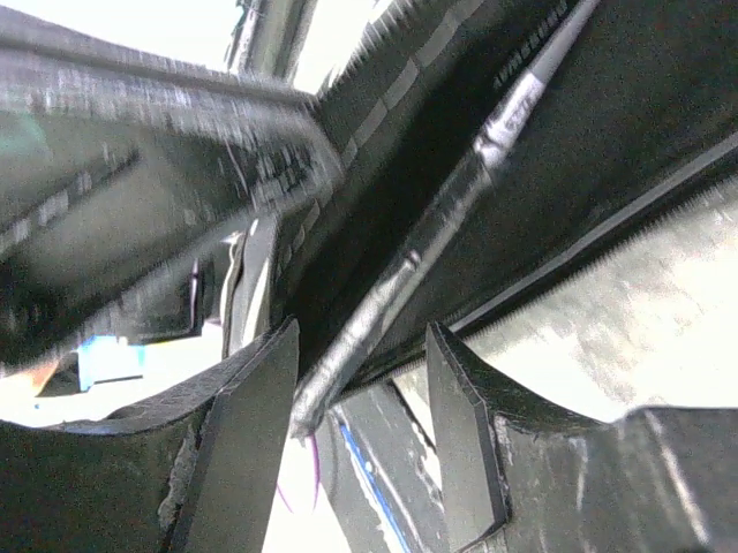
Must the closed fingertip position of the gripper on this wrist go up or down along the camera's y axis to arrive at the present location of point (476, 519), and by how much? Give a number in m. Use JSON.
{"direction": "down", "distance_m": 0.021}

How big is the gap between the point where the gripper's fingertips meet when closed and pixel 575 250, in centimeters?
8.8

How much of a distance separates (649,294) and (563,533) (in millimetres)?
132

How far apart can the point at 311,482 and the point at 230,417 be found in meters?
0.291

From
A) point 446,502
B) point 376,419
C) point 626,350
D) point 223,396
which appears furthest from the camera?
point 376,419

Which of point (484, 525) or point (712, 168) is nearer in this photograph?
point (484, 525)

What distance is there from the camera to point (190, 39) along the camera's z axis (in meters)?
0.463

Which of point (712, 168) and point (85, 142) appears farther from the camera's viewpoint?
point (712, 168)

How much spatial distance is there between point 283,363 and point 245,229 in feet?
0.154

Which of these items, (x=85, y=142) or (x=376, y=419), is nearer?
(x=85, y=142)

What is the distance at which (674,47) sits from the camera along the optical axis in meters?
0.139

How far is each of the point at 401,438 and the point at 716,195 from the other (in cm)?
19.3

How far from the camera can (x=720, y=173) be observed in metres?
0.137

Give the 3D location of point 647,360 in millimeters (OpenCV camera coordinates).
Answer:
(93, 30, 155)

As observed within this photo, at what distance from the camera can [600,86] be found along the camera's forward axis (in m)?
0.150

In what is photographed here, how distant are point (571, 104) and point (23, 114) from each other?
0.151 m

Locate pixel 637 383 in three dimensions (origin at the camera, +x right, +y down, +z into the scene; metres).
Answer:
(0.091, 0.038, 0.158)

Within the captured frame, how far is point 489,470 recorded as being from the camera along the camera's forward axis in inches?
2.49

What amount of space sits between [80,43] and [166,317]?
0.253 m

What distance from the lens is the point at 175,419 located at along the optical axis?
0.227 ft

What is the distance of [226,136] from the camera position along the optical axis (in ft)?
0.254

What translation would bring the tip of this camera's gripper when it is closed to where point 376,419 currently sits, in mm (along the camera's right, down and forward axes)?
(4, 72, 131)

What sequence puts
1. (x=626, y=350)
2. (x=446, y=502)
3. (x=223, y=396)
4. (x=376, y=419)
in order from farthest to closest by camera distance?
(x=376, y=419), (x=626, y=350), (x=446, y=502), (x=223, y=396)

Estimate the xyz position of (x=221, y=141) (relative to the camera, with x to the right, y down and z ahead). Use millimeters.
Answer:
(-27, -23, 78)

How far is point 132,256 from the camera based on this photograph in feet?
0.291

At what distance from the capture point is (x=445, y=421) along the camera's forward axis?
0.105m

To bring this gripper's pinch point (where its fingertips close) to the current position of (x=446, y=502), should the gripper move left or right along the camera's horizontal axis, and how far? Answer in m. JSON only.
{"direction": "right", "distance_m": 0.021}
